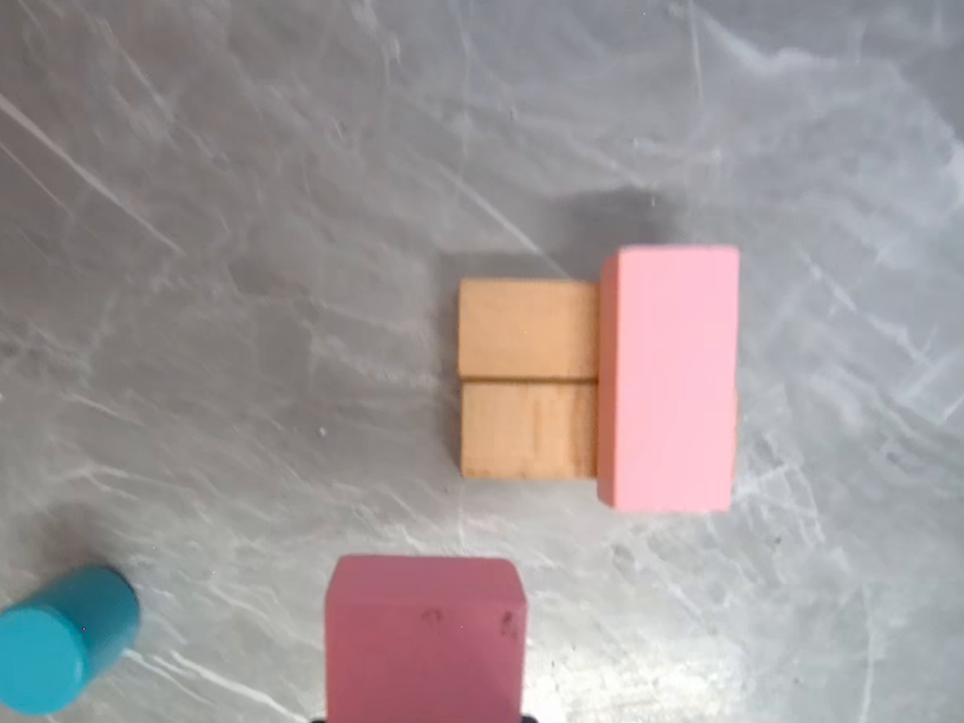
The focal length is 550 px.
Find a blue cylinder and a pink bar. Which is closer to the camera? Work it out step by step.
Blue cylinder: at (61, 635), depth ~ 14.3 cm
Pink bar: at (428, 621), depth ~ 7.8 cm
Comparison: 7.8 < 14.3
Closer: pink bar
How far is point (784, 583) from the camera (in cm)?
16.8
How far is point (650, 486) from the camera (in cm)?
13.6
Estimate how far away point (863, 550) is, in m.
0.17
